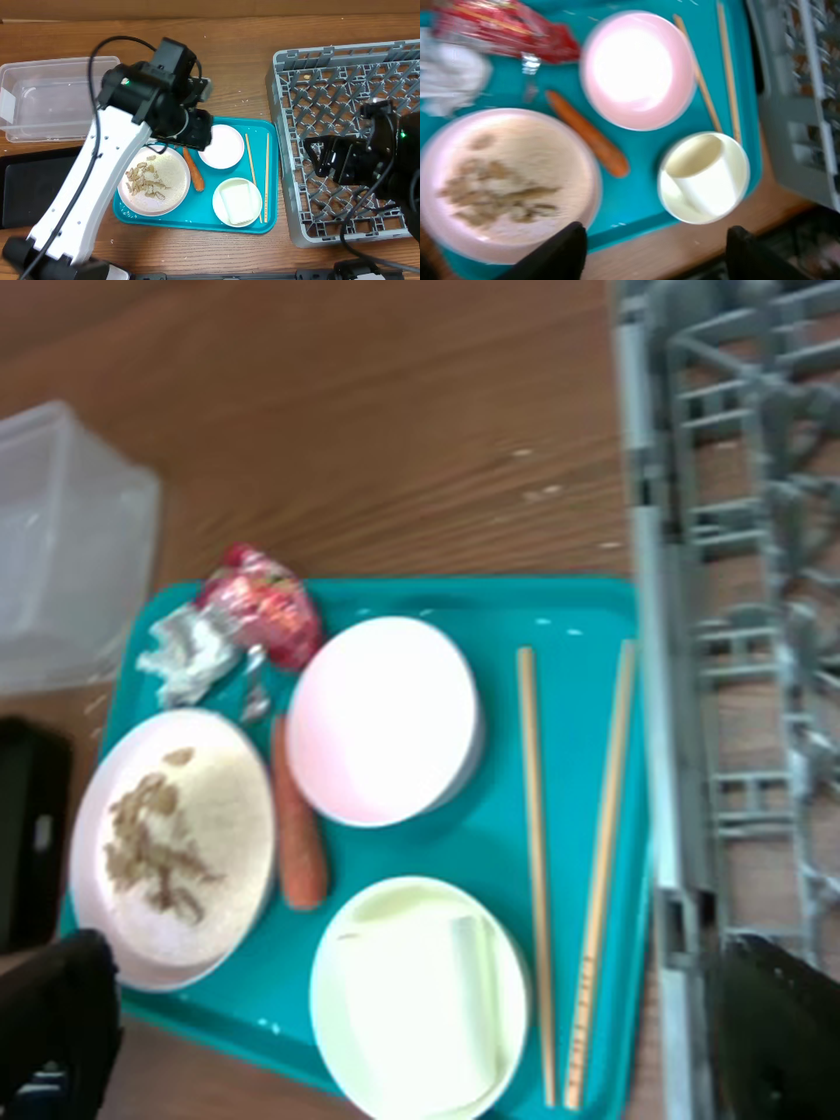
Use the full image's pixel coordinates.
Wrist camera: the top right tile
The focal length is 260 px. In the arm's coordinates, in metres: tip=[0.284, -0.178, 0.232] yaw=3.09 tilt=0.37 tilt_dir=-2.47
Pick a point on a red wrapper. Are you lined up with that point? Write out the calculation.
Red wrapper: at (506, 29)
Spot straight below the gripper: (603, 131)
Offset right in the picture ≈ -0.091 m
Offset up in the picture ≈ 0.108 m
Picture right, in the arm's axes = (cos(yaw), sin(yaw)) = (cos(3.09), sin(3.09)) = (-0.999, 0.052)
Picture up, in the arm's axes = (-sin(yaw), cos(yaw)) = (-0.052, -0.999)
Move = offset right × picture right + offset up × picture up = -0.091 × (-0.999, 0.052) + 0.108 × (-0.052, -0.999) = (0.085, -0.113) m
Goal = tip + move = (0.284, -0.178) + (0.085, -0.113) = (0.369, -0.291) m
Distance to move = √(0.085² + (-0.113)²) = 0.141 m
Lined up (within 0.02 m)? 0.141 ≥ 0.02, so no
